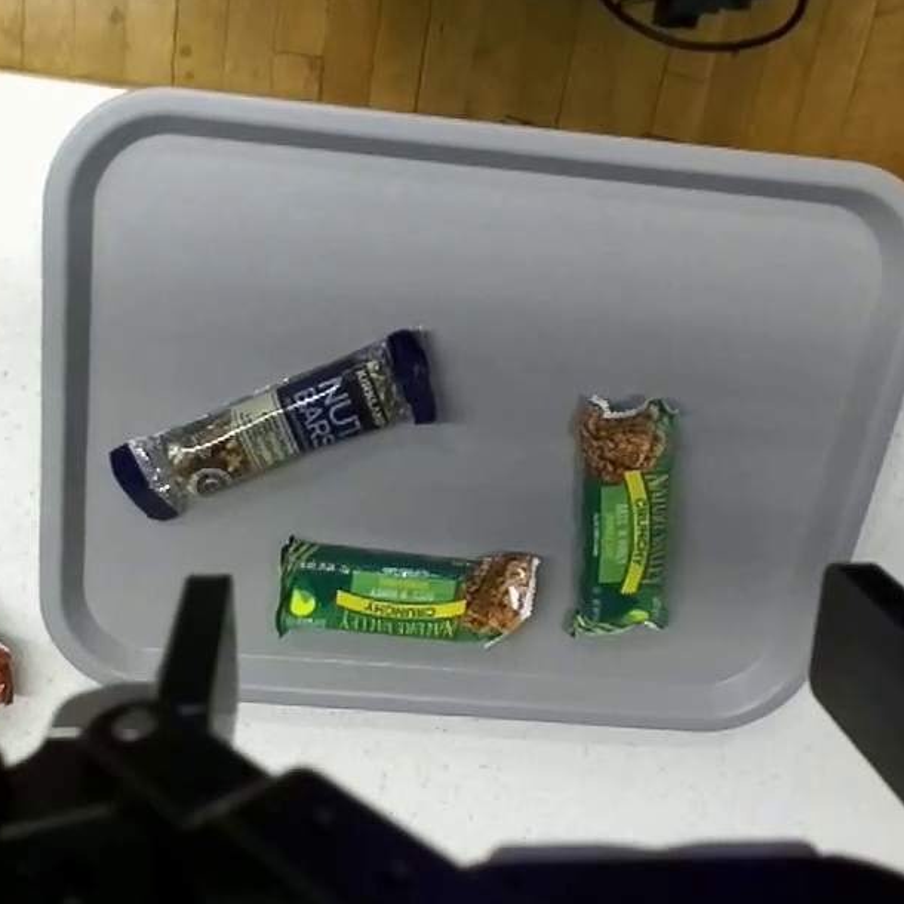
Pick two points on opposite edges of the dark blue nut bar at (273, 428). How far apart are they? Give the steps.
Real span ≈ 16.2 cm
Opposite edges: (121, 486), (430, 370)
Span in the image = √((430 − 121)² + (486 − 370)²) = 330 px
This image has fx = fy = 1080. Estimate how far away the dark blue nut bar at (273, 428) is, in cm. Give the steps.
Depth = focal length × real span ÷ span in the image = 1080 × 16.2 ÷ 330 = 53.0 cm
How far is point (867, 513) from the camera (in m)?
0.571
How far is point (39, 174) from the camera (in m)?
0.490
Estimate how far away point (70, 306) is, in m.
0.499
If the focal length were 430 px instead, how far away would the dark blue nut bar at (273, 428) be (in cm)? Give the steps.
Depth = focal length × real span ÷ span in the image = 430 × 16.2 ÷ 330 = 21.1 cm
